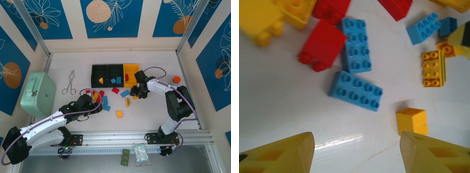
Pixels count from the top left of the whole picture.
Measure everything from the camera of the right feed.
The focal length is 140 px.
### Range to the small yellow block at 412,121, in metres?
It's 0.199 metres away.

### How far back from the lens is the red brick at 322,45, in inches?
Maybe 5.2 inches.

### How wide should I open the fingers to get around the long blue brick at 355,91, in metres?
roughly 0.030 metres

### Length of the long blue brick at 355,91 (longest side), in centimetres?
Roughly 6.5 centimetres.

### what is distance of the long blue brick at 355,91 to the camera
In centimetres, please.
The depth is 16.4 centimetres.

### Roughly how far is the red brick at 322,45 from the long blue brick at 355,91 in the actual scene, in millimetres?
That's roughly 63 millimetres.

